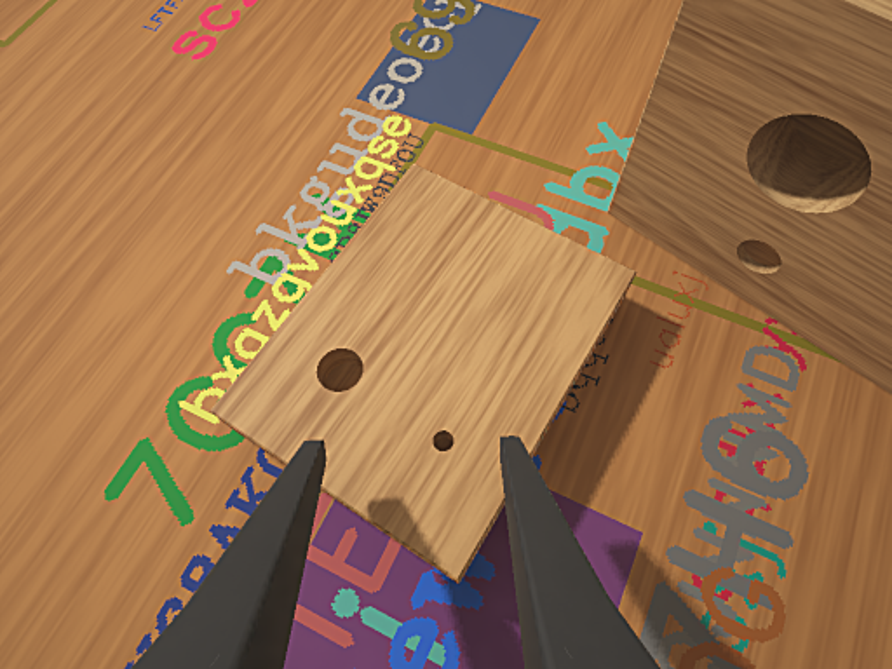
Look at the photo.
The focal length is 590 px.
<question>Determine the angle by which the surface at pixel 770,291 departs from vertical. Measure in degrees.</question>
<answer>roughly 0 degrees</answer>
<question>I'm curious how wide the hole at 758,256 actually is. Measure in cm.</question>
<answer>roughly 1.3 cm</answer>
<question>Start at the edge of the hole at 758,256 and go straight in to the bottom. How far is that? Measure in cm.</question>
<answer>roughly 0.4 cm</answer>
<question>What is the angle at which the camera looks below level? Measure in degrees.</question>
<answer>roughly 65 degrees</answer>
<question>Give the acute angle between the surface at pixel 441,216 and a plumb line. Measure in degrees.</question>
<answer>roughly 90 degrees</answer>
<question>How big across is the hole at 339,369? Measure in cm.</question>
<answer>roughly 1.3 cm</answer>
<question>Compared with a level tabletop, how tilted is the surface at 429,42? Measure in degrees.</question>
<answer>roughly 0 degrees</answer>
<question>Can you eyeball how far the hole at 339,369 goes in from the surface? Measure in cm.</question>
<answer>roughly 1.1 cm</answer>
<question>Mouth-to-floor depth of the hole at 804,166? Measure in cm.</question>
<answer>roughly 2.2 cm</answer>
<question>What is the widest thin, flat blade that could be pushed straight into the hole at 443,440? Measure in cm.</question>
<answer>roughly 0.6 cm</answer>
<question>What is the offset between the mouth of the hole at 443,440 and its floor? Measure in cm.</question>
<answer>roughly 0.8 cm</answer>
